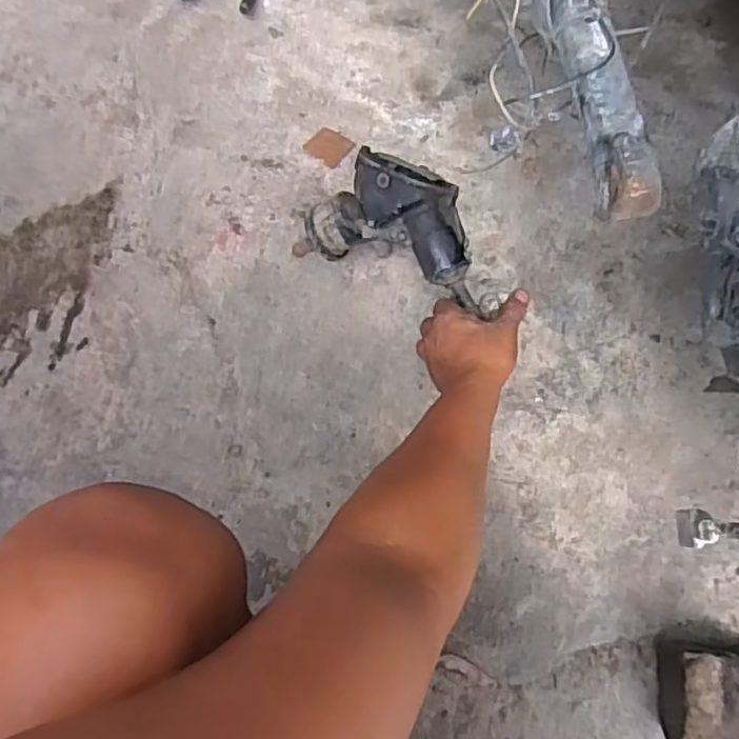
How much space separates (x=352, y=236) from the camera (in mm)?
720

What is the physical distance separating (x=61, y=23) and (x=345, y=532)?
0.993m

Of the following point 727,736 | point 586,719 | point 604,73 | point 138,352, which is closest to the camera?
point 604,73

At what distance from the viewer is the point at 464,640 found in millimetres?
631

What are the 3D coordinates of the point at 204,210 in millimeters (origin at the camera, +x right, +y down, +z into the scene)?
(-201, -195, 801)

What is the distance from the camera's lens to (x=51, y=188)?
866 millimetres

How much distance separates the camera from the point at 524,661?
0.628 meters

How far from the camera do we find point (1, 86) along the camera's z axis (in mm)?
950

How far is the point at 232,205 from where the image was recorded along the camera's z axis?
802mm

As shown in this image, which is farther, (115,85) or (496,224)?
(115,85)

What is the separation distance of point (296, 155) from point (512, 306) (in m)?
0.380

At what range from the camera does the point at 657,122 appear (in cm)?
86.8

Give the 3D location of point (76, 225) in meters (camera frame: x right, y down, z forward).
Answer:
(-0.376, -0.185, 0.844)

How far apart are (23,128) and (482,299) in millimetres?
684

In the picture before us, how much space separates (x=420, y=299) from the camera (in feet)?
2.499

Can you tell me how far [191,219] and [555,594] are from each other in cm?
58.0

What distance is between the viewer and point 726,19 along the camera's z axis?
954 mm

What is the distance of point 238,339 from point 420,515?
428mm

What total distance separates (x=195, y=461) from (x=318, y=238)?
0.275 metres

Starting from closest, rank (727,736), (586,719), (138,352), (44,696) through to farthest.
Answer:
(44,696) → (727,736) → (586,719) → (138,352)

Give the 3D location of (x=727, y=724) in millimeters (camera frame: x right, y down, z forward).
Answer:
(295, 292, 554)

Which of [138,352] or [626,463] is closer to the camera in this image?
[626,463]

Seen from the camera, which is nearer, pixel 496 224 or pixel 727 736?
pixel 727 736
